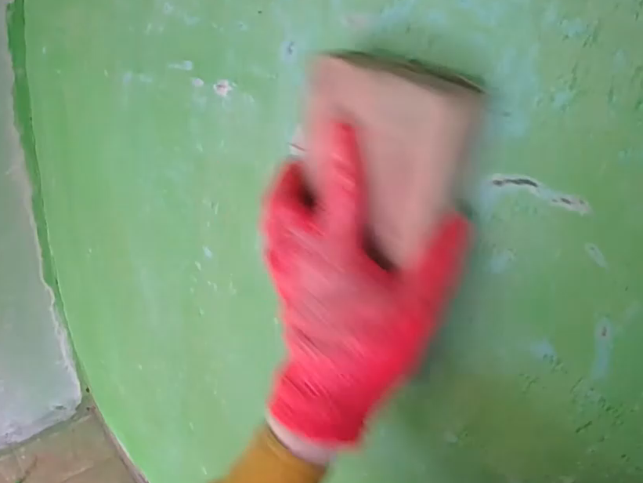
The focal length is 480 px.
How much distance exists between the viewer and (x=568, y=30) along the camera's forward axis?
7.53 inches

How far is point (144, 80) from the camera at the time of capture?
1.661 ft

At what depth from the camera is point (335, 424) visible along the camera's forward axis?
9.92 inches

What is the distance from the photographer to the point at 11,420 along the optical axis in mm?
1498

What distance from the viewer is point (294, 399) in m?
0.262

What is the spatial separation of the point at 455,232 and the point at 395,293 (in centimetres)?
4.6

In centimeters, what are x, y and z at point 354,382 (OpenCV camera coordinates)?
(1.8, 7.4, 24.7)

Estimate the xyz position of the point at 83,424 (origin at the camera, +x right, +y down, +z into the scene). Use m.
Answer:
(-1.029, 0.796, 1.796)

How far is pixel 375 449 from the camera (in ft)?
1.343

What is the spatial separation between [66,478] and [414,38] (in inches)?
75.58

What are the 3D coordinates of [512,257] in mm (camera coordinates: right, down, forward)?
(107, 8, 255)

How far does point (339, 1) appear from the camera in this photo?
0.939 ft

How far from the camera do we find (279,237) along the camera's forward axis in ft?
0.920

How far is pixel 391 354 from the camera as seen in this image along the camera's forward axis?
0.247 m

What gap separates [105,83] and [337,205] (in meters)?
0.501

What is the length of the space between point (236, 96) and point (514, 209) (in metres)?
0.255

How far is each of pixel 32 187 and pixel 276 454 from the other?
117.9 cm
